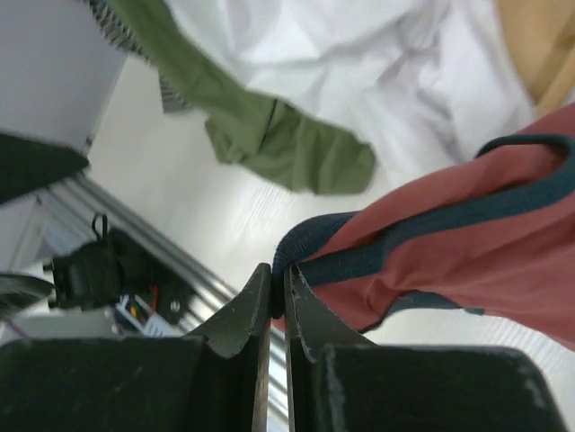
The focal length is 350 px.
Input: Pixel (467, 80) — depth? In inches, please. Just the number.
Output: 13.3
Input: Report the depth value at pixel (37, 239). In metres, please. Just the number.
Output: 0.686
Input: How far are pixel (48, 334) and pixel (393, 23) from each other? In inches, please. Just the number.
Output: 29.2
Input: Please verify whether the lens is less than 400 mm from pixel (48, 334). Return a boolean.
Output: False
